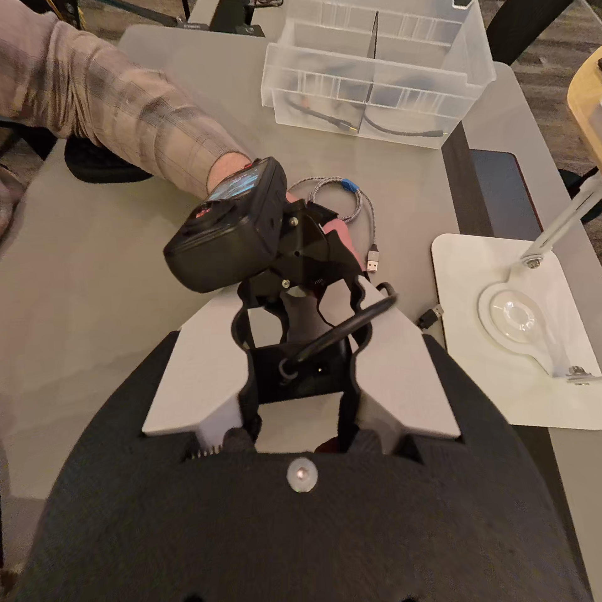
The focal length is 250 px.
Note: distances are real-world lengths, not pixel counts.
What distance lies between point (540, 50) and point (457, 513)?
3.56 m

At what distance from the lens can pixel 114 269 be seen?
0.964ft

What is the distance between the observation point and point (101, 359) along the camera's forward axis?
25.5 centimetres

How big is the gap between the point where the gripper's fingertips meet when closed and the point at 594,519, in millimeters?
345

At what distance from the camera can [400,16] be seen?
40.7 cm

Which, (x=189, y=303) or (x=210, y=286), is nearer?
(x=210, y=286)

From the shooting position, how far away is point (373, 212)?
33.6 cm

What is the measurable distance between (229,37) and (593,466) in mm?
830

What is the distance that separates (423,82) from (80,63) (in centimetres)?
37.5

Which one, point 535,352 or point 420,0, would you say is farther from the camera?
point 420,0

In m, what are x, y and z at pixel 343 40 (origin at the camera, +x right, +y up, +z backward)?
(0.074, 0.454, -0.440)

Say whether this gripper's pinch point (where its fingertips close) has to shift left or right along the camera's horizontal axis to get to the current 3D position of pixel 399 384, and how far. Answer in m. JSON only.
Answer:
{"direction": "right", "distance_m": 0.028}

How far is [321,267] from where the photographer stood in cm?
17.5

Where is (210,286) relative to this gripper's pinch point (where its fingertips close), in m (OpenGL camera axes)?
(-0.038, -0.009, 0.048)

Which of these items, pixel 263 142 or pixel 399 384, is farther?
pixel 263 142

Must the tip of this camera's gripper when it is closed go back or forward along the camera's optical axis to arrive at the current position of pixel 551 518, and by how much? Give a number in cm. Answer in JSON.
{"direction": "back", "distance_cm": 10.5}

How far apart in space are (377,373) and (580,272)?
42.6cm

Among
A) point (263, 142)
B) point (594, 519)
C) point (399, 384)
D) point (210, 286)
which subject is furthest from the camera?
point (263, 142)

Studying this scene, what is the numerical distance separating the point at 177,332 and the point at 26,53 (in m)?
0.34

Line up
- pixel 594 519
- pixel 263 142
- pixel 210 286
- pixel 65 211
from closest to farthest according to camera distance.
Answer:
pixel 210 286 < pixel 594 519 < pixel 65 211 < pixel 263 142

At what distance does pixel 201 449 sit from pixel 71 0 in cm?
188.8

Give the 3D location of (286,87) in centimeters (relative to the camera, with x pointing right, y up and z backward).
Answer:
(-2.0, 29.5, -34.9)

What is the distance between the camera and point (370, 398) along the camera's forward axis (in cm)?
6.9

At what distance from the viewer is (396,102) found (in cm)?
34.5

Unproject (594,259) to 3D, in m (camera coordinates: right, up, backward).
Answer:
(0.391, 0.055, -0.337)

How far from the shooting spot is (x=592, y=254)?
13.39 inches

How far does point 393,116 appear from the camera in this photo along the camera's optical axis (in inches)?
14.36
